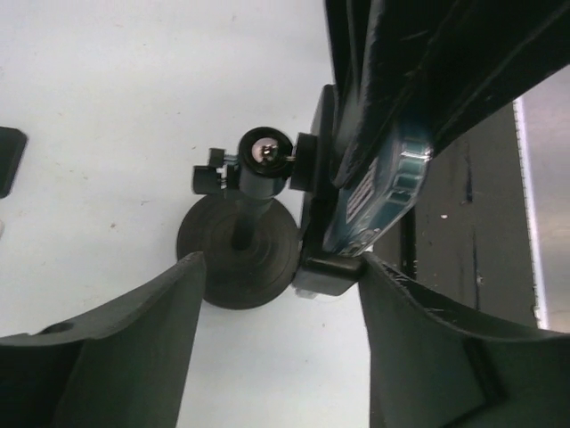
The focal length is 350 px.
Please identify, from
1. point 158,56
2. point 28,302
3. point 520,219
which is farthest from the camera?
point 158,56

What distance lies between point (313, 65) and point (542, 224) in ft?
0.974

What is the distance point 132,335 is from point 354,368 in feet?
0.878

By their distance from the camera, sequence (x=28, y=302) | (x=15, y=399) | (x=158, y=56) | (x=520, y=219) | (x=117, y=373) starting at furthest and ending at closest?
(x=158, y=56), (x=520, y=219), (x=28, y=302), (x=117, y=373), (x=15, y=399)

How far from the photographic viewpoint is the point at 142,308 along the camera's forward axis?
0.090m

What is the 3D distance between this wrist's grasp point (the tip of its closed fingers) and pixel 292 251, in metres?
0.174

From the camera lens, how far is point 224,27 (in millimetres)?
396

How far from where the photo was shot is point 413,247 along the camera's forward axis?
13.45 inches

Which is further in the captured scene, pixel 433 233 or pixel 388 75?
pixel 433 233

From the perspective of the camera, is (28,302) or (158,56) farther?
(158,56)

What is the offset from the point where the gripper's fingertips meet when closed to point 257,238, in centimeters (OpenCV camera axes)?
(-2.6, 0.2, 17.2)

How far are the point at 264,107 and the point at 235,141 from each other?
0.051 meters

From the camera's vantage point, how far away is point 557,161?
0.381m

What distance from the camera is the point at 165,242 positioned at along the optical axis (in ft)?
1.069

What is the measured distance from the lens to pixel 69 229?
323mm

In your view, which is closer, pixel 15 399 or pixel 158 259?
pixel 15 399

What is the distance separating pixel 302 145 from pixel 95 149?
0.279 meters

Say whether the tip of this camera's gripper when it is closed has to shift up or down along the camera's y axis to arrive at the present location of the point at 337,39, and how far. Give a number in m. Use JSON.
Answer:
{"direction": "up", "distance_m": 0.075}

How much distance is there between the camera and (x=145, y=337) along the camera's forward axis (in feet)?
0.294

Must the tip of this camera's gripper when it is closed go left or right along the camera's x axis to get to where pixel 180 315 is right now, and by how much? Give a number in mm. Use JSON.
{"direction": "left", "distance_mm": 35}

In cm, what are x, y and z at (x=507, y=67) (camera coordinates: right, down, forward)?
(4.8, -3.3, 7.5)

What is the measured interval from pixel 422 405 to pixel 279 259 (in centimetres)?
23.5

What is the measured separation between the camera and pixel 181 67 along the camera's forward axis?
0.378m

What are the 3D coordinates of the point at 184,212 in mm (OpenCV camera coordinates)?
(-100, -4, 335)

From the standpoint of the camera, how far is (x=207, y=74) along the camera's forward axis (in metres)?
0.378

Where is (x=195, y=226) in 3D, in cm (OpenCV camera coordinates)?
(-8.5, 0.9, 31.8)

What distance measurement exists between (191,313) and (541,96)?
465 mm
